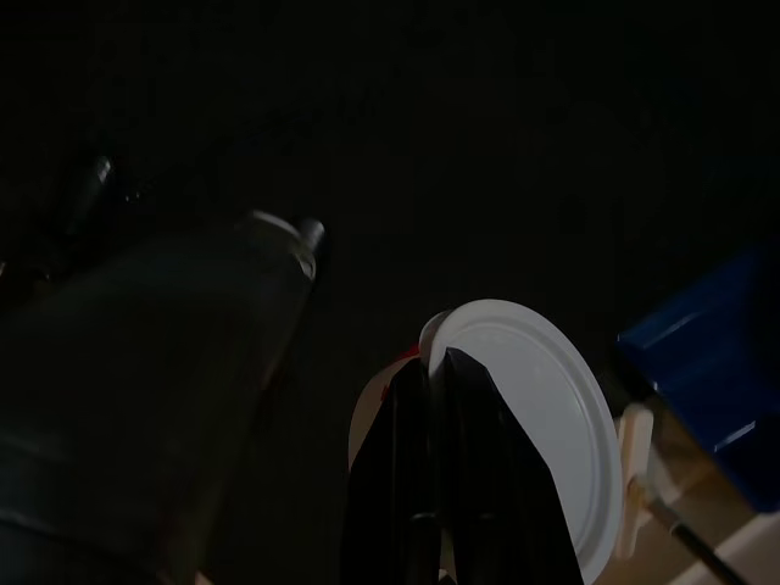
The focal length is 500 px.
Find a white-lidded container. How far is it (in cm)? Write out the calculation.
Position in the image: (542, 428)
Edges: (461, 307), (619, 518)
Apparent span = √((619 − 461)² + (518 − 307)²) = 264 px
Physical span ≈ 6.6 cm
Distance from the camera = focal length × physical span ÷ apparent span = 500 × 6.6 ÷ 264 = 12.5 cm
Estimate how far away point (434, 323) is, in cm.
11.2
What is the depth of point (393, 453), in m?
0.075
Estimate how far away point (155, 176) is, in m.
0.654
